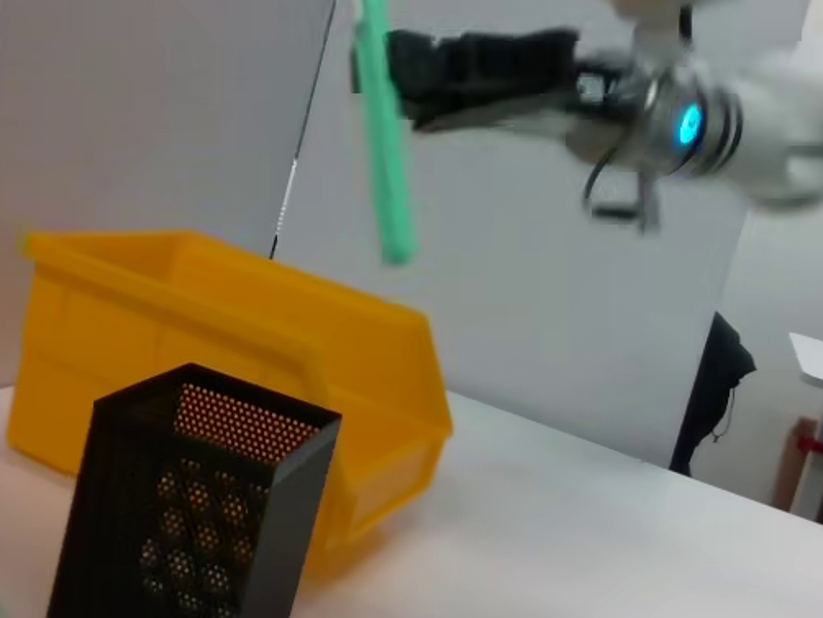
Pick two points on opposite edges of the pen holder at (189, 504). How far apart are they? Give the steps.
Real size ≈ 9.4 cm
Opposite edges: (77, 481), (311, 534)
Apparent size = √((311 - 77)² + (534 - 481)²) = 240 px
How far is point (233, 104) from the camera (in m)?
0.810
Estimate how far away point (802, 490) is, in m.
2.107
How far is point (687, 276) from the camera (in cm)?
84.3
